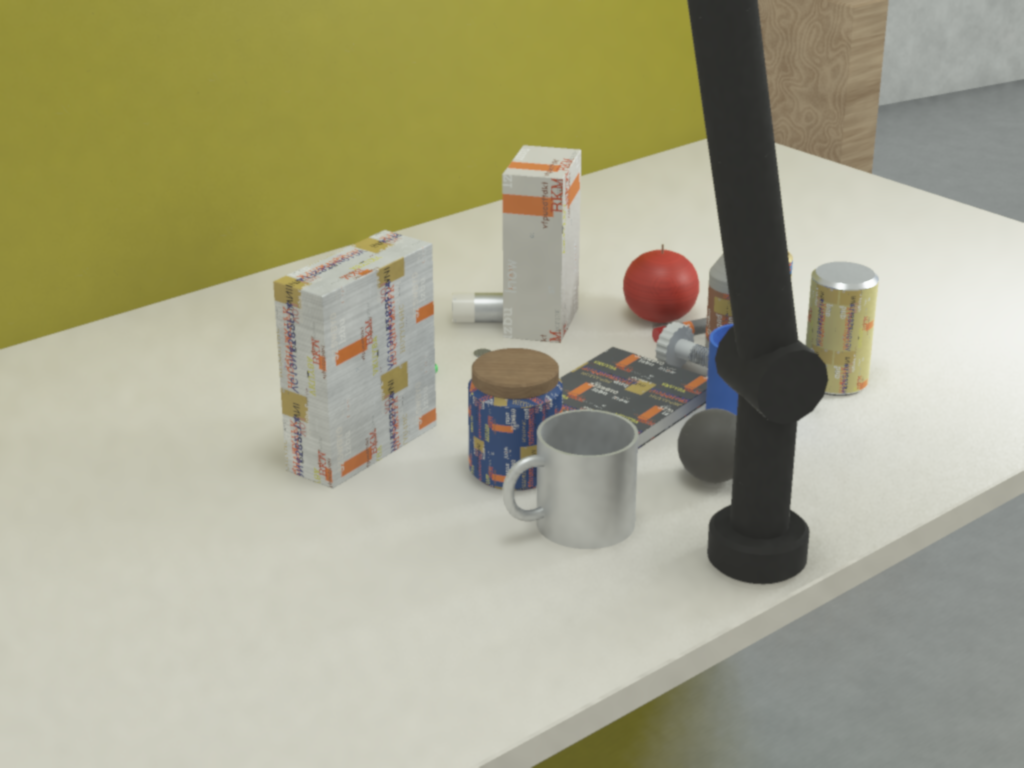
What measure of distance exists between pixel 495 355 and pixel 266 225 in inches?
21.15

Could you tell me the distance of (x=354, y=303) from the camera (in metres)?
1.507

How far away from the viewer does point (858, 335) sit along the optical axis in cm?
168.8

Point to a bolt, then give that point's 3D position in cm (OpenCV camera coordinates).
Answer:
(680, 347), at (17.2, -3.7, 175.4)

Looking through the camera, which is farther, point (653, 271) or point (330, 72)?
point (330, 72)

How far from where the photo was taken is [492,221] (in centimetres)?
215.4

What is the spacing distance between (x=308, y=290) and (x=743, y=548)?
0.431m

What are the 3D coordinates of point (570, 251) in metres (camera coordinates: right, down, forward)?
(0.062, -0.141, 1.830)

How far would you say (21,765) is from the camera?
3.958 ft

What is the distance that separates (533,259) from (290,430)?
14.53 inches

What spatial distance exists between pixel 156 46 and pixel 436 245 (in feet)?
1.421

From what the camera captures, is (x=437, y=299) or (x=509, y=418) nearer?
(x=509, y=418)

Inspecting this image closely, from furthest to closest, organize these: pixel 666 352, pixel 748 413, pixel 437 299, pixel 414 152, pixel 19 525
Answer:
pixel 414 152 > pixel 437 299 > pixel 666 352 > pixel 19 525 > pixel 748 413

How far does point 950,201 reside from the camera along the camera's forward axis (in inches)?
87.28

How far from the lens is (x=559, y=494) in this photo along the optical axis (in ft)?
4.745

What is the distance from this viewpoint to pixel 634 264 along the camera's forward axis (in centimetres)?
185.5

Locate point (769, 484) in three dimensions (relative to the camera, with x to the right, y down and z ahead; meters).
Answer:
(0.208, 0.081, 1.386)

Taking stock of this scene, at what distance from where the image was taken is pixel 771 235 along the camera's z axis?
1.283m
